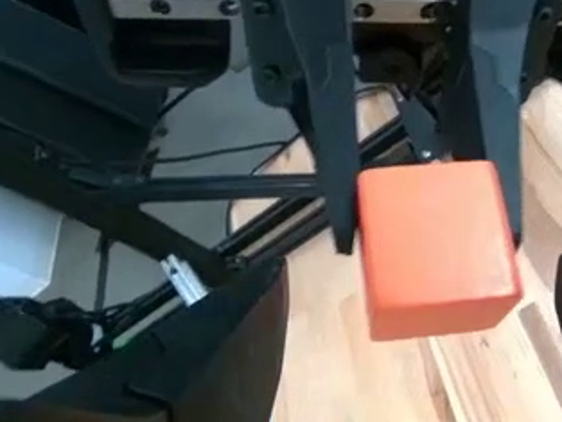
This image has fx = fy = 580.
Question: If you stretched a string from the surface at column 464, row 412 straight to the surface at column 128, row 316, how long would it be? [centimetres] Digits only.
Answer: 54.8

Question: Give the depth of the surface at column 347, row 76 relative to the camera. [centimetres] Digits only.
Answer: 14.5

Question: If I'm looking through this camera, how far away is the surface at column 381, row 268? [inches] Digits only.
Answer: 4.7

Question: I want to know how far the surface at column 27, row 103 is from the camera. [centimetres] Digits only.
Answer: 278.0

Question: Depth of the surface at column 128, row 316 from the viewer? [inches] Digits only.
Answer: 35.0

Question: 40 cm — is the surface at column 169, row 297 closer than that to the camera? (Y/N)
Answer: N

